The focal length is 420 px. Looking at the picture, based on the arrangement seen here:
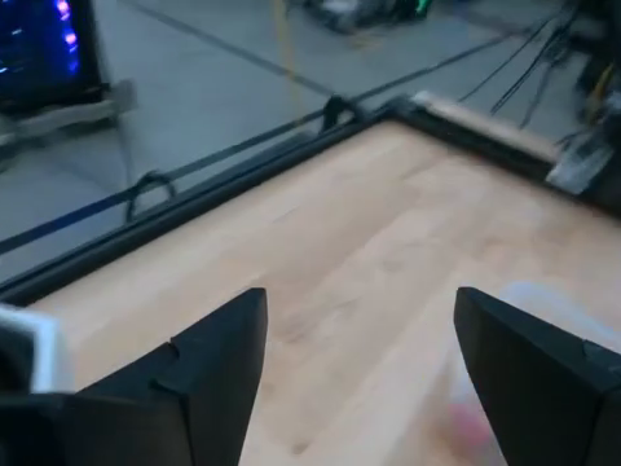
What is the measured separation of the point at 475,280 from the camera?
0.445 metres

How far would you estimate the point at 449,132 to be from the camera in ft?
2.262

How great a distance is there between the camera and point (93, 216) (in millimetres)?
1754

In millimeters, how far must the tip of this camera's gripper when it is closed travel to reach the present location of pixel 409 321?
302

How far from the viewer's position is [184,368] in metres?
0.065

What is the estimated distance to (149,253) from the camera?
1.400 feet

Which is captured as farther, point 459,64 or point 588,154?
point 459,64

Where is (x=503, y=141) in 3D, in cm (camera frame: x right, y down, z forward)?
(32.3, -15.2, 68.5)

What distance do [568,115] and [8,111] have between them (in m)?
3.641

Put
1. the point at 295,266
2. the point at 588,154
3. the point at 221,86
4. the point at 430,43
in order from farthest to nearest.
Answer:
the point at 430,43, the point at 221,86, the point at 588,154, the point at 295,266

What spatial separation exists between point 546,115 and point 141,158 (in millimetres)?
2871

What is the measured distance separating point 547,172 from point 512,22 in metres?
5.044

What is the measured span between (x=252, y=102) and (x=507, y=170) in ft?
7.456

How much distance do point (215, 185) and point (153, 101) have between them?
90.90 inches

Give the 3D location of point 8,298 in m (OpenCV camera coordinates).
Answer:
(-0.247, 0.054, 0.349)

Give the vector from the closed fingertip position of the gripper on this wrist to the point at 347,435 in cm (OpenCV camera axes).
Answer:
(1.3, 13.0, 19.7)

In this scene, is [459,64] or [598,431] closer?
[598,431]

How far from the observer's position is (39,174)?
1928mm

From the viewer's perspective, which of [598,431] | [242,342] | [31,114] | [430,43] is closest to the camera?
[598,431]

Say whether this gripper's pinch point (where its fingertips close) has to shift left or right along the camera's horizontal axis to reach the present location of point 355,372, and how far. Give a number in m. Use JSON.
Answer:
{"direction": "right", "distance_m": 0.023}

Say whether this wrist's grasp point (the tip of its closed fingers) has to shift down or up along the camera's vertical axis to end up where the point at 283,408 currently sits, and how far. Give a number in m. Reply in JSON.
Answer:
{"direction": "down", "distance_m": 0.113}

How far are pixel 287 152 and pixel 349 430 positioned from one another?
38.2cm

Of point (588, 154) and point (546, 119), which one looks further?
point (546, 119)

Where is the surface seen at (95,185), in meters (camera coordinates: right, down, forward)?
(-0.964, -0.211, 1.908)

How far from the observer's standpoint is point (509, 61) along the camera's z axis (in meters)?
3.922

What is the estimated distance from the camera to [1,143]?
6.382 feet

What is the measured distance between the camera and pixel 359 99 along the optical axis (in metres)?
2.895
